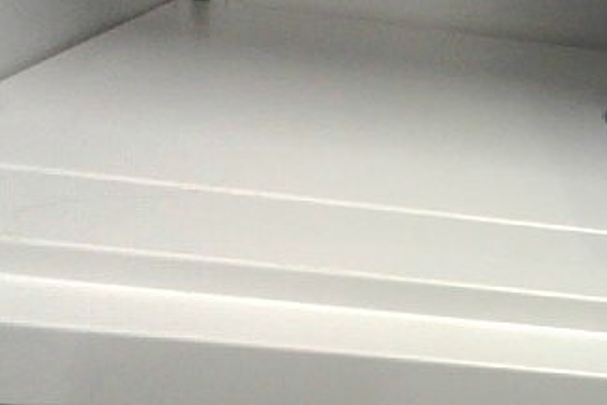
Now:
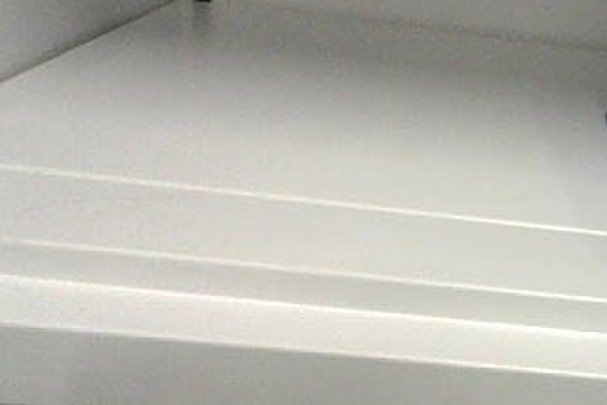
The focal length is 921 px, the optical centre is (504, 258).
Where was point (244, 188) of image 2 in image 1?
[244, 187]
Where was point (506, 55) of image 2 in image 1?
[505, 54]
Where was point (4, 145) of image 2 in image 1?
[3, 144]
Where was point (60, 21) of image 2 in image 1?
[59, 20]
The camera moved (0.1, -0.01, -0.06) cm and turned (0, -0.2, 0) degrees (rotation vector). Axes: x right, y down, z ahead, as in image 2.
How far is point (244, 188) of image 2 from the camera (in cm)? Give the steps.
Match in image 1: (244, 187)
Lens distortion: small
With the camera's turn undone = (244, 187) rotated by (0, 0.2, 0) degrees = (247, 187)
Disparity in x = 247 − 244 = 3 px, too small to triangulate
Depth by eye ≈ 30.9 cm
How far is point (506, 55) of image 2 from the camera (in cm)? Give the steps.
Match in image 1: (505, 54)
Lens distortion: small
With the camera's turn undone = (505, 54) rotated by (0, 0.2, 0) degrees = (508, 54)
Disparity in x = 508 − 506 = 2 px, too small to triangulate
Depth by eye ≈ 57.2 cm
